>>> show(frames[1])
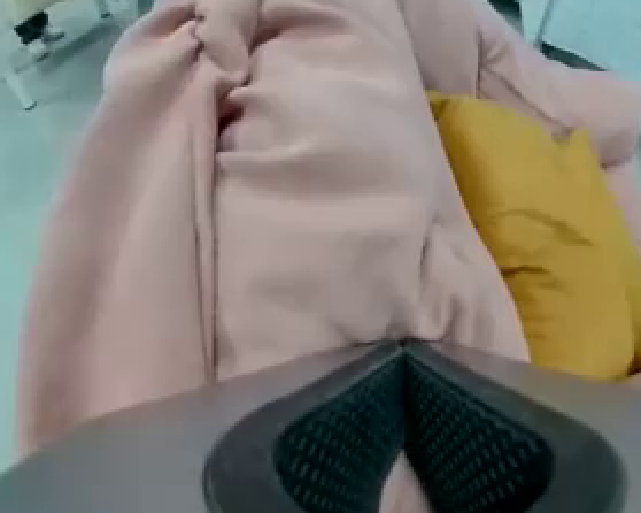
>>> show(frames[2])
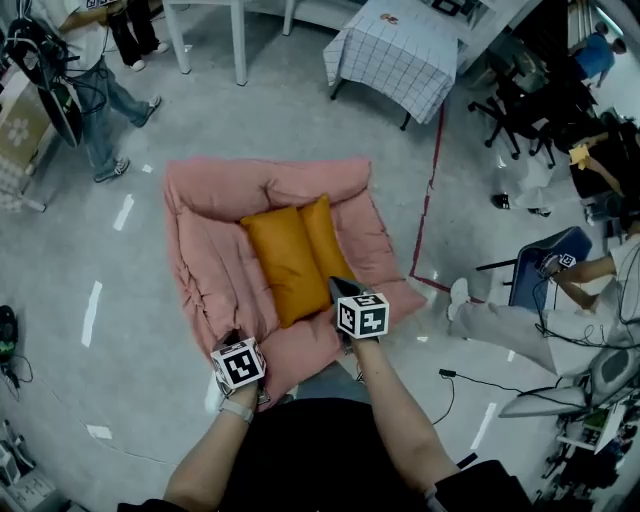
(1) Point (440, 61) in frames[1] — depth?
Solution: About 330 millimeters
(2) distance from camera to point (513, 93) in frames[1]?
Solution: About 405 millimeters
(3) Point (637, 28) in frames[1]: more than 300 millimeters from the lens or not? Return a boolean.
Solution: True
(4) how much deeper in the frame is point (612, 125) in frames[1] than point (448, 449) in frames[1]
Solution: About 327 millimeters
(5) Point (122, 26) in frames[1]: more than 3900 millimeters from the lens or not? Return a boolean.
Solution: False
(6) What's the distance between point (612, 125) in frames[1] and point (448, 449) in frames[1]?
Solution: About 611 millimeters
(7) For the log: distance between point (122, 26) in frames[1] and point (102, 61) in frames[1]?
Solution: About 326 millimeters
